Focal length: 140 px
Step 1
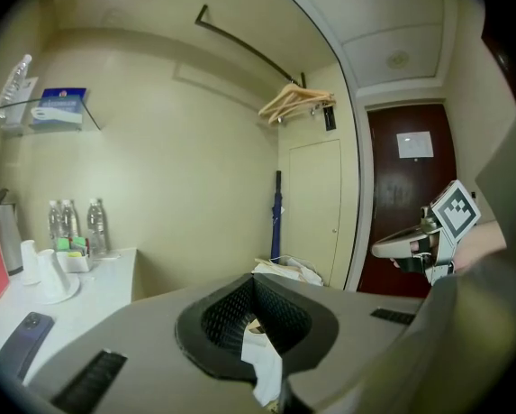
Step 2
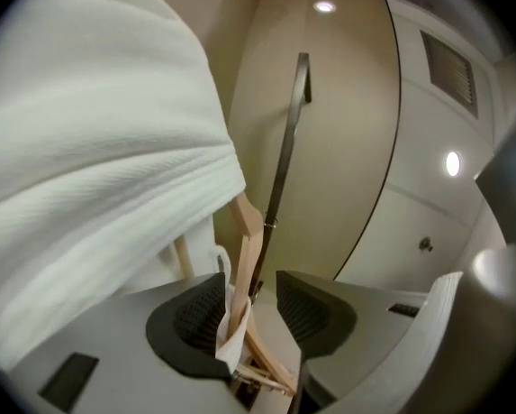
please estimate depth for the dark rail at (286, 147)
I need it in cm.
approx. 23.4cm
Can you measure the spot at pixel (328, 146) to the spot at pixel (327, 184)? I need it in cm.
approx. 11.8cm
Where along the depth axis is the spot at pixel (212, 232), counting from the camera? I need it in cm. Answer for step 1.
approx. 69.9cm
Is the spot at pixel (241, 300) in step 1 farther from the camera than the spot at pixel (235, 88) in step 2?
no
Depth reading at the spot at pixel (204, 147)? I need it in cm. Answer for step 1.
approx. 63.0cm
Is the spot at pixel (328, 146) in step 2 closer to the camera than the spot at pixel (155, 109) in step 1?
yes
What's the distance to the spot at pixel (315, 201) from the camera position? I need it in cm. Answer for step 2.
approx. 43.7cm
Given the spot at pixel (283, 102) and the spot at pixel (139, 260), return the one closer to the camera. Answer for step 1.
the spot at pixel (139, 260)
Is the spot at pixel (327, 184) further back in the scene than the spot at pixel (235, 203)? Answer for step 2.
yes
